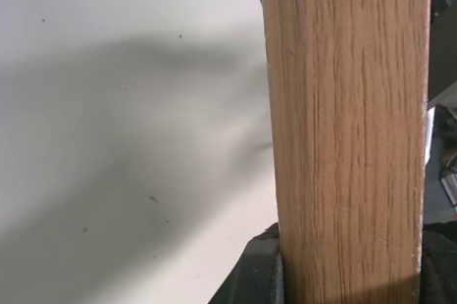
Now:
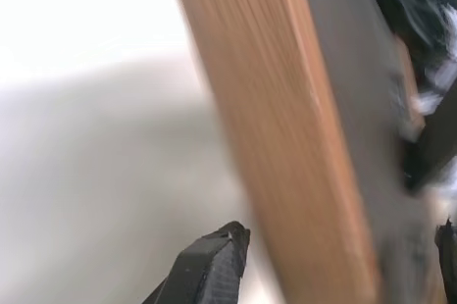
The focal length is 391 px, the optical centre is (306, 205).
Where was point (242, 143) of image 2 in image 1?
moved
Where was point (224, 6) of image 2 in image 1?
moved
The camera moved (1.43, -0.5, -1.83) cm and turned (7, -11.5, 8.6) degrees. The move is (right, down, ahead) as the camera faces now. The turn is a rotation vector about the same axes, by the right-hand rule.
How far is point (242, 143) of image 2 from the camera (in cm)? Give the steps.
Same point in image 1: it moved, so can't triangulate
Estimated depth ≈ 7.6 cm
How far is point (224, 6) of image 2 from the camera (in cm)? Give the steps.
Same point in image 1: it moved, so can't triangulate
Estimated depth ≈ 7.3 cm
